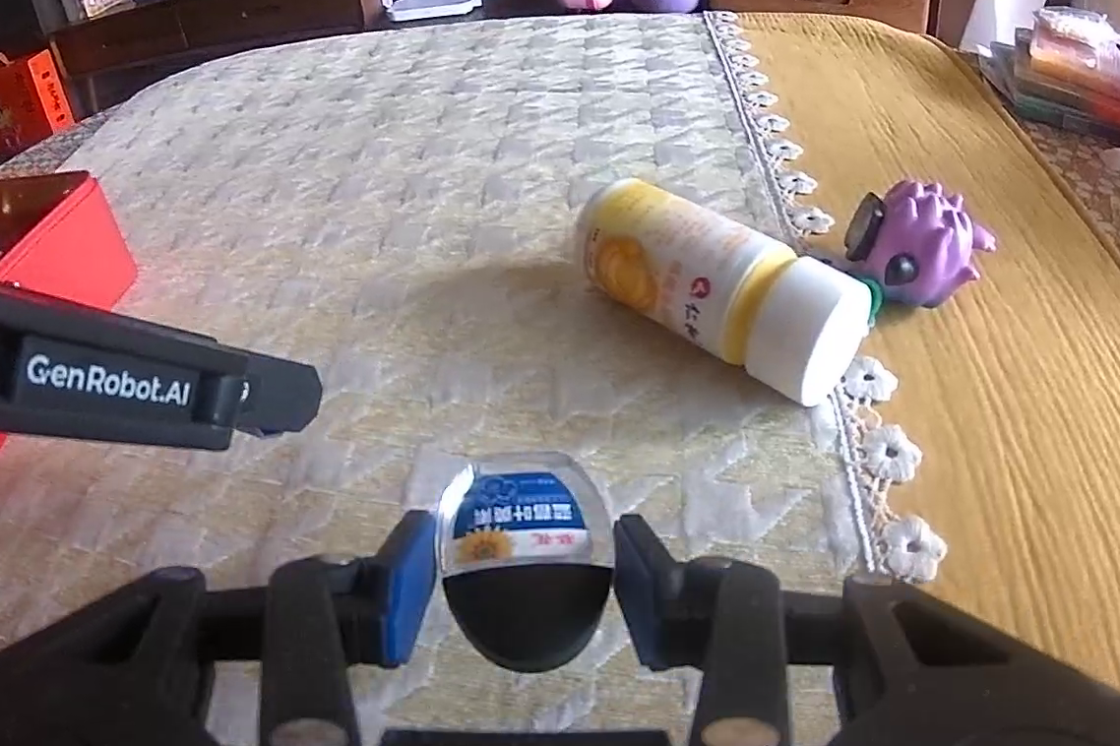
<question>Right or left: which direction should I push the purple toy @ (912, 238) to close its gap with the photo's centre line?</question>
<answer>left</answer>
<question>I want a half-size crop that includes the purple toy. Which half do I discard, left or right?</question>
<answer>left</answer>
